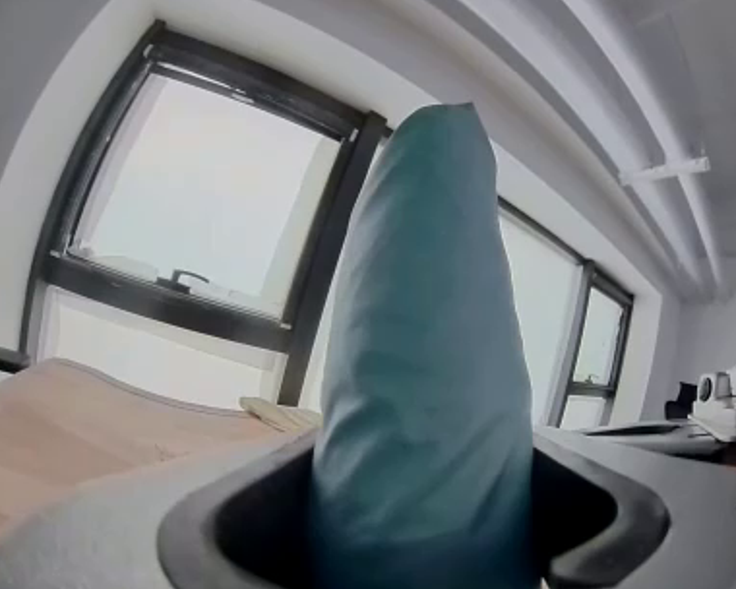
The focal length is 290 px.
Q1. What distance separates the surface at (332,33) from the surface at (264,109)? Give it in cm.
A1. 36.3 cm

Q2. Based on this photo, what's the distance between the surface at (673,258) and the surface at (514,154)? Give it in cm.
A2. 187.0 cm

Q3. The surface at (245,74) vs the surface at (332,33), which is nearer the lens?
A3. The surface at (332,33)

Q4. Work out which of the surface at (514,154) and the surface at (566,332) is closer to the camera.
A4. The surface at (514,154)

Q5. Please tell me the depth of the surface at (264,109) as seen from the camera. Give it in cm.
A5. 93.4 cm

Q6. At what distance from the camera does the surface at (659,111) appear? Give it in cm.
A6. 62.1 cm

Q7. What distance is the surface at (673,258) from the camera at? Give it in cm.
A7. 152.3 cm

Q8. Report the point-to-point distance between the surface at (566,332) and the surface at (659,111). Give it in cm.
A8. 144.6 cm

